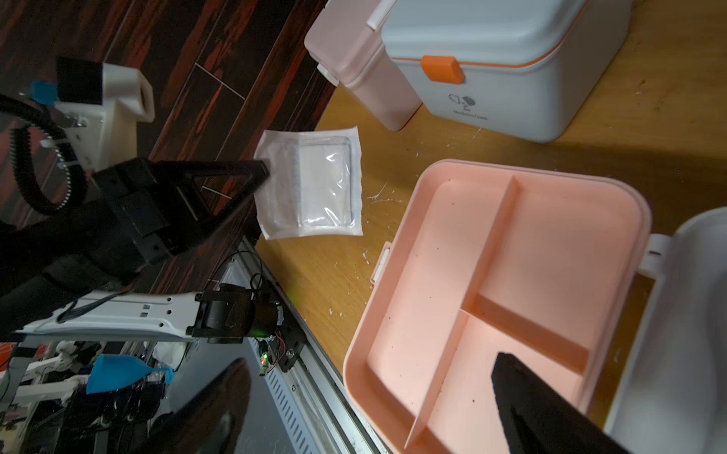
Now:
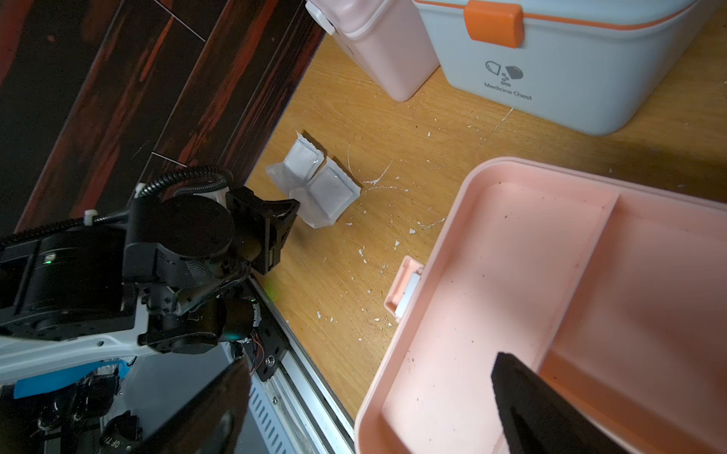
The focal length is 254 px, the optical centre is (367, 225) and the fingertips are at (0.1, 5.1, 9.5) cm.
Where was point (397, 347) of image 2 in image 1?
[375, 304]
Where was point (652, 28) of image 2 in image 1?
[536, 64]
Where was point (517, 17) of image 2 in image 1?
[454, 64]
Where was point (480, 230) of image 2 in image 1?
[435, 216]
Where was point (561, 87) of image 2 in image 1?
[503, 108]
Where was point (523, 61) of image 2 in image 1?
[471, 92]
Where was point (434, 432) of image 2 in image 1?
[403, 369]
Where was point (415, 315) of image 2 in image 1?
[388, 280]
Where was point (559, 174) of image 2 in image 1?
[478, 167]
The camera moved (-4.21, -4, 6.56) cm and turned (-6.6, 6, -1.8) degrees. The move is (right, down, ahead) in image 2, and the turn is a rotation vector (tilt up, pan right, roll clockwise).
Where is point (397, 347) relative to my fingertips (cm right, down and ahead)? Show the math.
Same point in image 1: (375, 304)
Lens distortion: small
Without the rotation = (375, 304) rotated by (6.6, -6, 1.8) degrees = (347, 273)
Shift in y = 273 - 347 = -74 px
Pixels from centre = 273 - 225 = 48 px
Depth = (focal length * move down - pixels from centre * move ahead) / shift = (254 * (-4) - 48 * 6.56) / (-74) = (-1016 - 314.88) / (-74) = -1330.88 / (-74) = 18.0 cm
Right of the camera ~ 2.1 cm
Down from the camera ~ 8.1 cm
From the fingertips = (right, down, depth) - fingertips = (2.1, 8.1, 18.0) - (0.1, 5.1, 9.5) = (2.0, 3.0, 8.5) cm
If I closed now, would that point be between the fingertips? no
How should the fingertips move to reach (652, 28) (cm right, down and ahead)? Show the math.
Same point in image 1: (536, 64)
Lens distortion: small
Without the rotation = (536, 64) rotated by (6.6, -6, 1.8) degrees = (517, 37)
Shift in x = 517 - 652 = -135 px
Pixels from centre = 517 - 367 = 150 px
Depth = (focal length * move right - pixels from centre * move ahead) / shift = (254 * (-4.21) - 150 * 6.56) / (-135) = (-1069.34 - 984) / (-135) = -2053.34 / (-135) = 15.2 cm
Right of the camera ~ 17.1 cm
Down from the camera ~ -11.1 cm
From the fingertips = (right, down, depth) - fingertips = (17.1, -11.1, 15.2) - (0.1, 5.1, 9.5) = (17.0, -16.2, 5.7) cm
If I closed now, would that point be between the fingertips? no
